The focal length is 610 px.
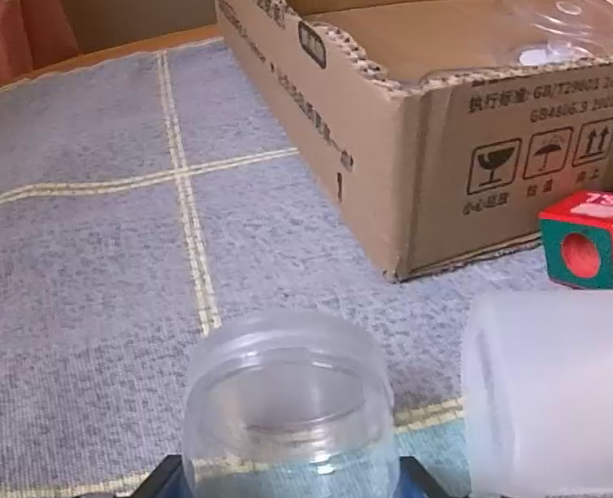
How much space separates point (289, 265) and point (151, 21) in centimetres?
77.3

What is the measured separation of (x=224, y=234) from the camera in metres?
0.240

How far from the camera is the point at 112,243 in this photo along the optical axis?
0.773ft

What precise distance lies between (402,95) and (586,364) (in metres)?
0.087

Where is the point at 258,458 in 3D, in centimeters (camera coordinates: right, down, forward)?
(-0.9, 4.1, 11.4)

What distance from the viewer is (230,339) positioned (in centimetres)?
13.4

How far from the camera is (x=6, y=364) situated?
18.8cm

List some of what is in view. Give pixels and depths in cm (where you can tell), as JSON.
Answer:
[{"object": "clear lid", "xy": [567, 16]}, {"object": "clear plastic jar", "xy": [291, 431]}, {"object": "cardboard box", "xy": [502, 106], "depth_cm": 17.9}]

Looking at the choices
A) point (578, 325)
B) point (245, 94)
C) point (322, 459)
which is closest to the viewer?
point (322, 459)

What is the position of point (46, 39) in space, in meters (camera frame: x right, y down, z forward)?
(-0.300, -0.254, 0.638)

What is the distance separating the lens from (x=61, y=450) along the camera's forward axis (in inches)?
6.51

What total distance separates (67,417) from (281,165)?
5.87 inches

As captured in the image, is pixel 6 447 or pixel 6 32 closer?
pixel 6 447

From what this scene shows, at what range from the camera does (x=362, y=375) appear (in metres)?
0.128

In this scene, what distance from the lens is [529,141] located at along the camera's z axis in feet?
0.633

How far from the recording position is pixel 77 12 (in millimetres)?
821

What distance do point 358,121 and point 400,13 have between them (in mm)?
244

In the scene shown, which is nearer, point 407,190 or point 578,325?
point 578,325
